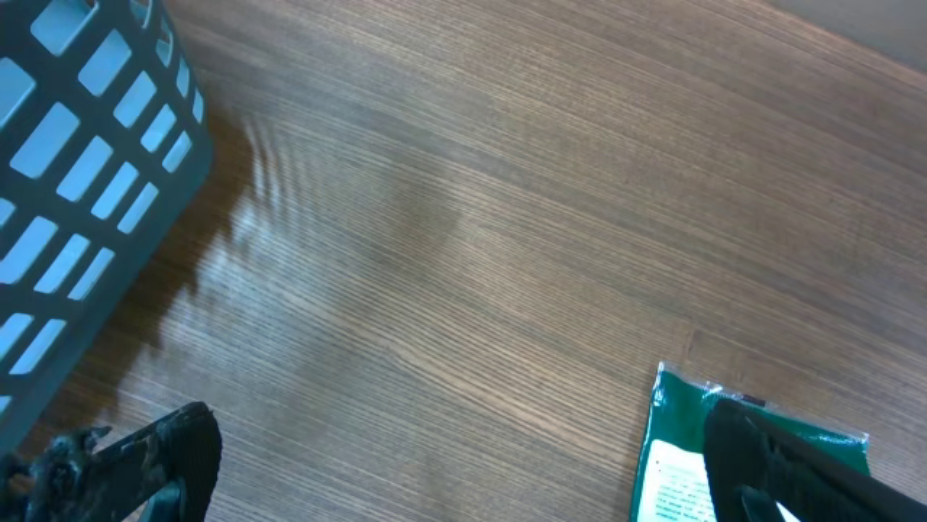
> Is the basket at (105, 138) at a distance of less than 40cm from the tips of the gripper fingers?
yep
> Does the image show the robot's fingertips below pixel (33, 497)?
nope
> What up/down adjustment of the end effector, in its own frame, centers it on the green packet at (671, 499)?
down: 159mm
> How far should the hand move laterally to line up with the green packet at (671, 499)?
right: 115mm
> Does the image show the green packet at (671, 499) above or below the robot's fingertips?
below
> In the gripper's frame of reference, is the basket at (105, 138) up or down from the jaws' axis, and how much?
up: 35mm
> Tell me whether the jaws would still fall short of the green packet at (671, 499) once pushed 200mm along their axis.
nope
